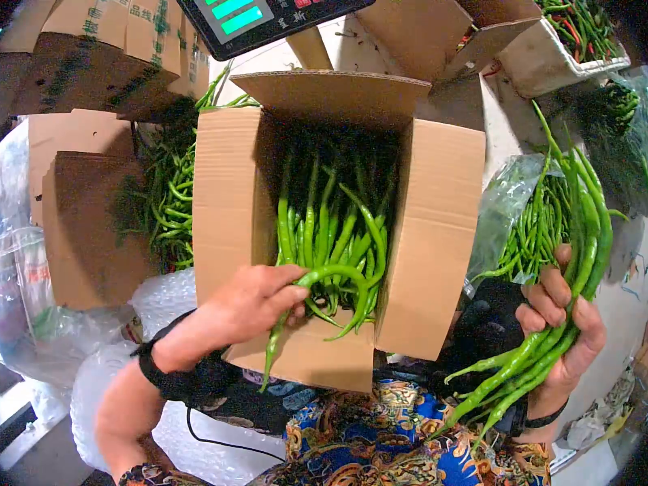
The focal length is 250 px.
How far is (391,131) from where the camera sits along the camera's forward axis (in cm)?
33.6

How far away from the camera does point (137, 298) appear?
1.636ft

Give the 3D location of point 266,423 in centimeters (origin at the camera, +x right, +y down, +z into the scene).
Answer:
(-9.3, 30.3, 32.7)

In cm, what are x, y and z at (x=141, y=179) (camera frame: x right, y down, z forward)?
(-46.6, -16.6, 49.6)

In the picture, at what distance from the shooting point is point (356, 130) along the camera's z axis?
338 mm

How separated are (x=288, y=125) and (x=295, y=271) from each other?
22.4 cm

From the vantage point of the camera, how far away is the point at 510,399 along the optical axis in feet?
0.459

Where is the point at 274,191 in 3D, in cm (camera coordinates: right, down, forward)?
(-7.0, -7.3, 34.5)

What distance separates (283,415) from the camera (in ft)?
1.107

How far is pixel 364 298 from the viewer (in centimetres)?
32.5

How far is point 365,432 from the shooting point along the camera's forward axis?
262 millimetres

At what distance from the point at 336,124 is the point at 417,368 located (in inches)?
16.56

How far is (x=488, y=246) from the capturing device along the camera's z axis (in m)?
0.422

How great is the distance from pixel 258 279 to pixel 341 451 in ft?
0.759

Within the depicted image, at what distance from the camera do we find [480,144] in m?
0.218

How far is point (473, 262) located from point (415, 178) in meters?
0.296
